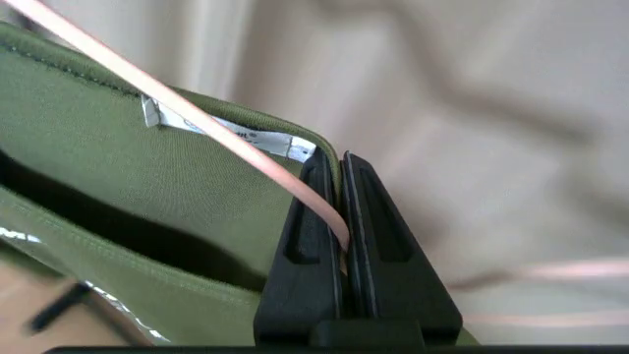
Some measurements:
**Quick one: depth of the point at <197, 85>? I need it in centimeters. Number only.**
46.0

